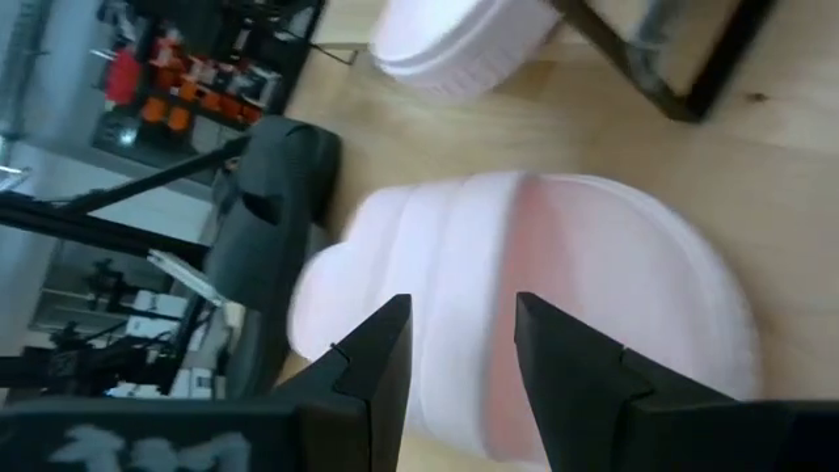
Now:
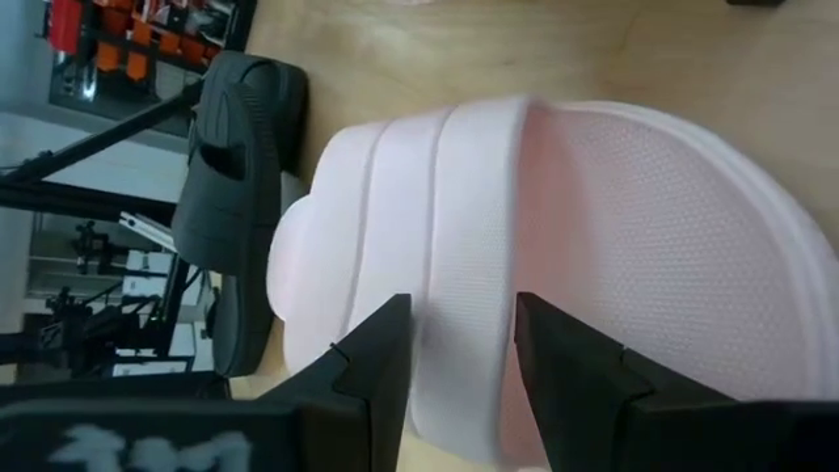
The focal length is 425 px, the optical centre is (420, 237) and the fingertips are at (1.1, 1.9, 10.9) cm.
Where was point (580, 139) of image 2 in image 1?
[562, 201]
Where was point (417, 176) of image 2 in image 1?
[431, 225]
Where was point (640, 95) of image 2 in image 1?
[608, 175]
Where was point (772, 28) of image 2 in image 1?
[700, 138]
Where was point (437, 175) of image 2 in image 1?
[446, 225]
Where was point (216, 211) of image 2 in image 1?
[251, 251]
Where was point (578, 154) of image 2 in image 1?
[560, 211]
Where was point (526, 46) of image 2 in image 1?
[526, 134]
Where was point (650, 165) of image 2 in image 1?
[613, 222]
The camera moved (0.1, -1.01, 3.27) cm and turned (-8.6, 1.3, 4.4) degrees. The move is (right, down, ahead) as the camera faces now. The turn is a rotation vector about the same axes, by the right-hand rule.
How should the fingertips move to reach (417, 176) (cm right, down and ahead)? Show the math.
Same point in image 1: (431, 225)
Lens distortion: small
Corrected for the turn = (431, 225) rotated by (8.6, -1.3, -4.4) degrees = (418, 160)
Shift in y = 160 − 176 = -16 px
Pixels from centre = 160 − 237 = -77 px
Depth = (focal length × move down − pixels from centre × move ahead) ÷ shift = (425 × (-1.01) − (-77) × 3.27) ÷ (-16) = (-429.25 − (-251.79)) ÷ (-16) = -177.46 ÷ (-16) = 11.1 cm
Right of the camera = (x − centre x) × depth ÷ focal length = (417 − 420) × 11.1 ÷ 425 = -0.1 cm
Down from the camera = (y − centre y) × depth ÷ focal length = (176 − 237) × 11.1 ÷ 425 = -1.6 cm
Offset = (right, down, depth) − fingertips = (-0.1, -1.6, 11.1) − (1.1, 1.9, 10.9) = (-1.2, -3.5, 0.2) cm
Would closing now pinch that exact spot? no
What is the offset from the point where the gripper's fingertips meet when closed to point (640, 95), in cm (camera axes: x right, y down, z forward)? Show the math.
Same point in image 1: (608, 175)
Lens distortion: small
Corrected for the turn = (608, 175) rotated by (8.6, -1.3, -4.4) degrees = (595, 94)
Shift in x = 595 − 640 = -45 px
Pixels from centre = 595 − 420 = 175 px
Depth = (focal length × move right − pixels from centre × move ahead) ÷ shift = (425 × 0.1 − 175 × 3.27) ÷ (-45) = (42.5 − 572.25) ÷ (-45) = -529.75 ÷ (-45) = 11.8 cm
Right of the camera = (x − centre x) × depth ÷ focal length = (640 − 420) × 11.8 ÷ 425 = 6.1 cm
Down from the camera = (y − centre y) × depth ÷ focal length = (95 − 237) × 11.8 ÷ 425 = -3.9 cm
Offset = (right, down, depth) − fingertips = (6.1, -3.9, 11.8) − (1.1, 1.9, 10.9) = (5.0, -5.8, 0.9) cm
Would closing now pinch that exact spot? no
